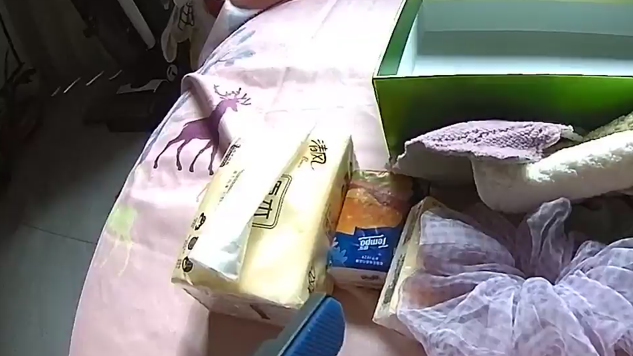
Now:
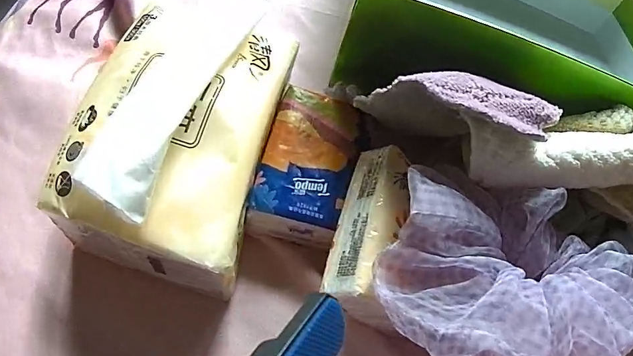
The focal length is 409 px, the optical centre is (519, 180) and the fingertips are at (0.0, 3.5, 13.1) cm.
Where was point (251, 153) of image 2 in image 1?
[315, 224]
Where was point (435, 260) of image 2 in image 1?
[440, 280]
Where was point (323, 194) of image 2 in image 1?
[383, 246]
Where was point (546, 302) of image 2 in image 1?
[513, 304]
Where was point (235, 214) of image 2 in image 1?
[304, 266]
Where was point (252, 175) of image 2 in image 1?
[324, 240]
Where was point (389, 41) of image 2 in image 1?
[437, 111]
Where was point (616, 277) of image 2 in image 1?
[615, 274]
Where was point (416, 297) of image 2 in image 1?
[422, 311]
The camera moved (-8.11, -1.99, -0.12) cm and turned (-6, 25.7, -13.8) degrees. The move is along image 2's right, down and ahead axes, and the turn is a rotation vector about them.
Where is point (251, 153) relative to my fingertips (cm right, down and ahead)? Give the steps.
Same point in image 1: (315, 224)
Lens distortion: large, but it mostly cancels out here
Without the rotation = (315, 224) rotated by (6, -25.7, 13.8) degrees = (-9, 89)
Parallax in x = -9 − 251 = -260 px
Pixels from centre = -9 − 519 = -528 px
Depth = (focal length × move right − pixels from centre × move ahead) ÷ parallax = (409 × (-8.11) − (-528) × (-0.12)) ÷ (-260) = (-3316.99 − 63.36) ÷ (-260) = -3380.35 ÷ (-260) = 13.0 cm
Right of the camera ≈ -10.1 cm
Down from the camera ≈ -1.0 cm
From the fingertips = (right, down, depth) − fingertips = (-10.1, -1.0, 13.0) − (0.0, 3.5, 13.1) = (-10.1, -4.5, -0.1) cm
Would the fingertips close on that exact spot? no
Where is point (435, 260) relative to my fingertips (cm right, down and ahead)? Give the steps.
Same point in image 1: (440, 280)
Lens distortion: small
Without the rotation = (440, 280) rotated by (6, -25.7, 13.8) degrees = (197, 202)
Parallax in x = 197 − 435 = -238 px
Pixels from centre = 197 − 519 = -322 px
Depth = (focal length × move right − pixels from centre × move ahead) ÷ parallax = (409 × (-8.11) − (-322) × (-0.12)) ÷ (-238) = (-3316.99 − 38.64) ÷ (-238) = -3355.63 ÷ (-238) = 14.1 cm
Right of the camera = (x − centre x) × depth ÷ focal length = (435 − 519) × 14.1 ÷ 409 = -2.9 cm
Down from the camera = (y − centre y) × depth ÷ focal length = (260 − 180) × 14.1 ÷ 409 = 2.8 cm
From the fingertips = (right, down, depth) − fingertips = (-2.9, 2.8, 14.1) − (0.0, 3.5, 13.1) = (-2.9, -0.7, 1.0) cm
Would the fingertips close on that exact spot? maybe
